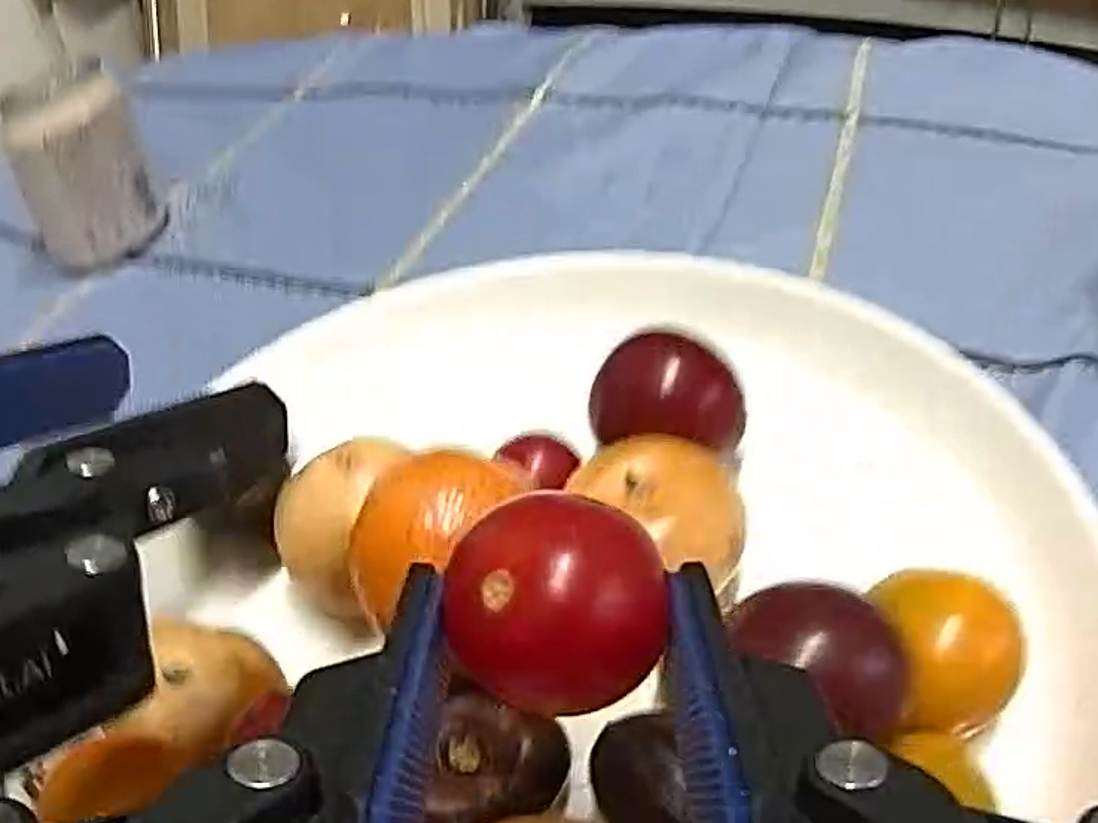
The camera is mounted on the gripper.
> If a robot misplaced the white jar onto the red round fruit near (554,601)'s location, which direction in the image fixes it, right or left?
Left
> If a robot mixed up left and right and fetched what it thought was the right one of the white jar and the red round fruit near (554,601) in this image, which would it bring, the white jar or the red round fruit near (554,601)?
The white jar
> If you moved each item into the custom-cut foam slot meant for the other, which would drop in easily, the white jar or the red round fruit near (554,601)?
The red round fruit
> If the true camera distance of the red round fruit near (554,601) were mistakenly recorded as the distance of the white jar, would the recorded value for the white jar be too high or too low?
Too low
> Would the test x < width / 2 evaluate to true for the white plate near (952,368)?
No
